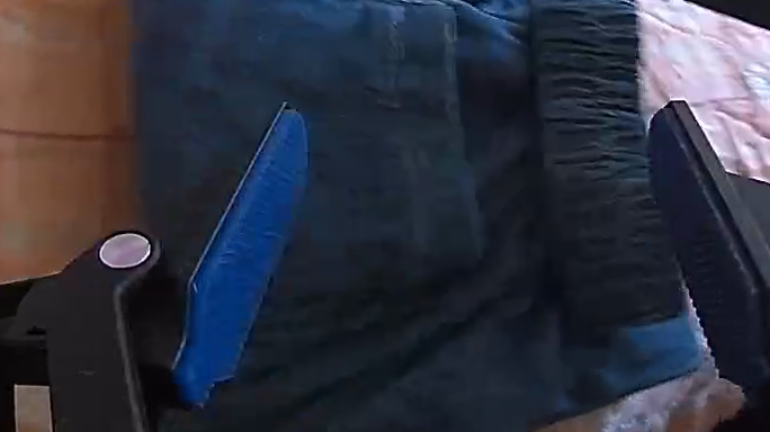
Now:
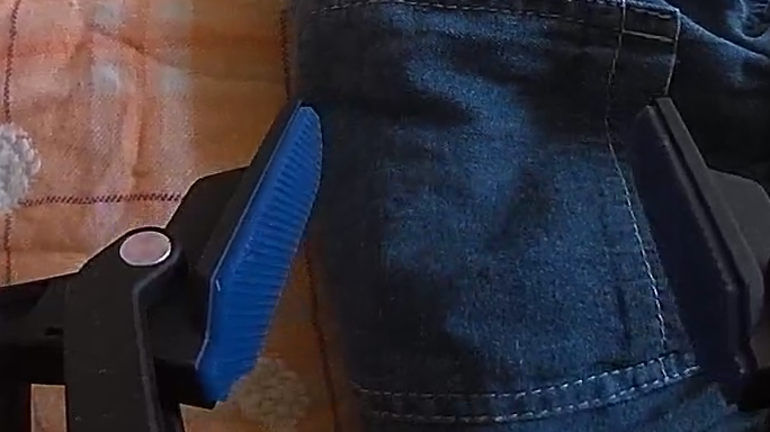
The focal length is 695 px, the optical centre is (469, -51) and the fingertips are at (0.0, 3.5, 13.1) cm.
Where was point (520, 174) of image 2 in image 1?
[307, 133]
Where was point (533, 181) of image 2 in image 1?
[311, 131]
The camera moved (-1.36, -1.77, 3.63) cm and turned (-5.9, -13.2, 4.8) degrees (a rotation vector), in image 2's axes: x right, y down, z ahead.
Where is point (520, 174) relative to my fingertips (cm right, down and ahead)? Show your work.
Match in image 1: (307, 133)
Lens distortion: small
Without the rotation = (307, 133) rotated by (5.9, 13.2, -4.8) degrees = (484, 60)
Disparity in y = 60 - 174 = -114 px
Pixels from centre = 60 - (-51) = 111 px
Depth = (focal length × move down - pixels from centre × move ahead) / disparity = (695 × (-1.77) - 111 × 3.63) / (-114) = (-1230.15 - 402.93) / (-114) = -1633.08 / (-114) = 14.3 cm
Right of the camera ≈ 1.1 cm
Down from the camera ≈ 4.8 cm
From the fingertips = (right, down, depth) - fingertips = (1.1, 4.8, 14.3) - (0.0, 3.5, 13.1) = (1.1, 1.3, 1.2) cm
Would the fingertips close on that exact spot? maybe
